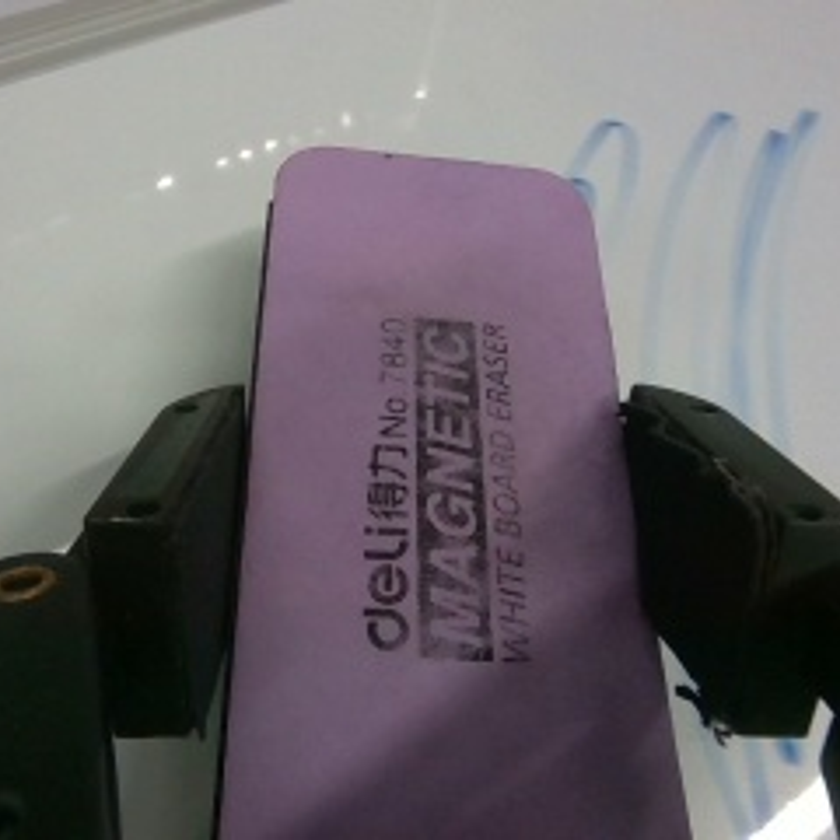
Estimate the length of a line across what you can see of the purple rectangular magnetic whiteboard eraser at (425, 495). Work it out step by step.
Physical span ≈ 4.4 cm
Endpoints: (250, 495), (628, 495)
Span in the image = 628 − 250 = 378 px
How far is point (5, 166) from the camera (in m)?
0.147
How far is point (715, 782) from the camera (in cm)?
11.3
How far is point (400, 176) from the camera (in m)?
0.105
